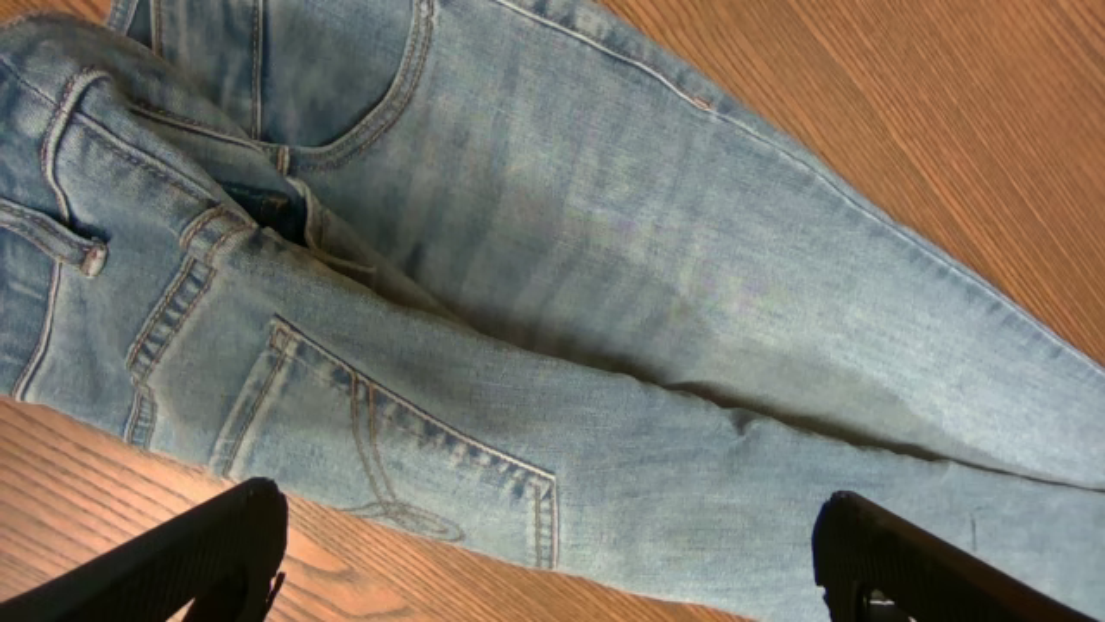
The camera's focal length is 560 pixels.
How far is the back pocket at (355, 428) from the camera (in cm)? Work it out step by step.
Physical size ≈ 14.8 cm
Edges: (240, 394), (554, 488)
Apparent size = sqrt((554 - 240)^2 + (488 - 394)^2) = 328 px
Distance = focal length * physical size / apparent size = 560 * 14.8 / 328 = 25.3 cm
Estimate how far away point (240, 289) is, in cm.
21.6
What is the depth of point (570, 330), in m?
0.295
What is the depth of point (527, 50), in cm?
26.6
